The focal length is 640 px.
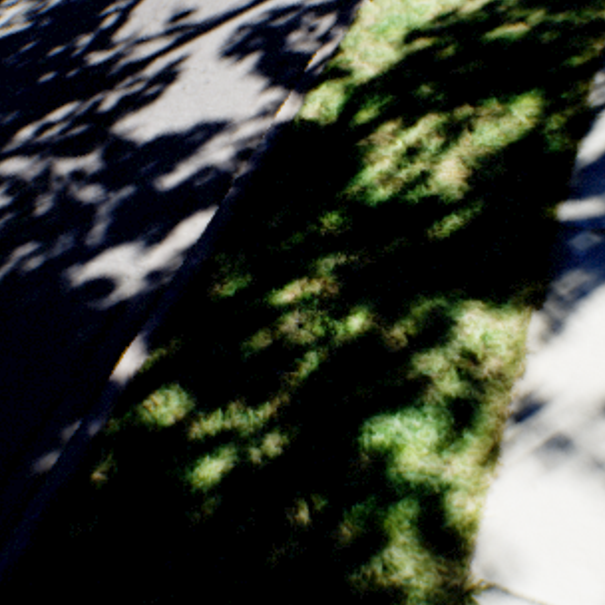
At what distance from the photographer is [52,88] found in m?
6.13

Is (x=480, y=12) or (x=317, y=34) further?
(x=317, y=34)

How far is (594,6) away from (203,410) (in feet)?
12.2

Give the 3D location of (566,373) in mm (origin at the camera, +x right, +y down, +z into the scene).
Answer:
(1163, 298, 2741)

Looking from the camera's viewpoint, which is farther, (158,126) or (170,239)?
(158,126)

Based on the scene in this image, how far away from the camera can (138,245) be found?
4.36 metres

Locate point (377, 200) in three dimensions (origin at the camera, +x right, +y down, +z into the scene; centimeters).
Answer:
(45, -62, 373)

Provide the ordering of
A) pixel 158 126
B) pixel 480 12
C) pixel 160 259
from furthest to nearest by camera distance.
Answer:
1. pixel 158 126
2. pixel 480 12
3. pixel 160 259

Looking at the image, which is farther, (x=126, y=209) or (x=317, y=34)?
(x=317, y=34)

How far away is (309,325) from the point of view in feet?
11.0

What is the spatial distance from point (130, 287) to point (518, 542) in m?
2.76

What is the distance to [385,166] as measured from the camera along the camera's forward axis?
3.88 m

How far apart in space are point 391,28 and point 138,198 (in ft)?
7.60

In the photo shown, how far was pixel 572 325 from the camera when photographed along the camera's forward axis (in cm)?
286

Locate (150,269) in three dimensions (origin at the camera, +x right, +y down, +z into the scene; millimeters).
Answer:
(-966, -234, 4184)

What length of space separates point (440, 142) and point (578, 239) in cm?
113

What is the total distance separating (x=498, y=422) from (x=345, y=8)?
3.88 m

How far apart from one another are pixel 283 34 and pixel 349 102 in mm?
1509

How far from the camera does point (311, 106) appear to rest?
4.49 meters

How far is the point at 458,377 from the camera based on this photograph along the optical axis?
2.89 meters

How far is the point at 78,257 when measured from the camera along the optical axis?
4.49 metres

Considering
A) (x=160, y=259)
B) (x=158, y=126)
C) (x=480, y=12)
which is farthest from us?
(x=158, y=126)

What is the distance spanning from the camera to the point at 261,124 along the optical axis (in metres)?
4.76
